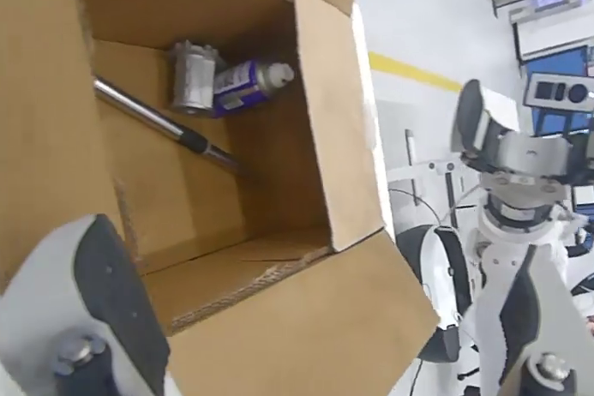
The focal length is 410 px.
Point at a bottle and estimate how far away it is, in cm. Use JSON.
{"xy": [246, 84], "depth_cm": 40.7}
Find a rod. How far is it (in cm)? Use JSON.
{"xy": [193, 141], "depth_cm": 42.6}
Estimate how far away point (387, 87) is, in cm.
245.7
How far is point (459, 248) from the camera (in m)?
2.226
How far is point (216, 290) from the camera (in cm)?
29.8
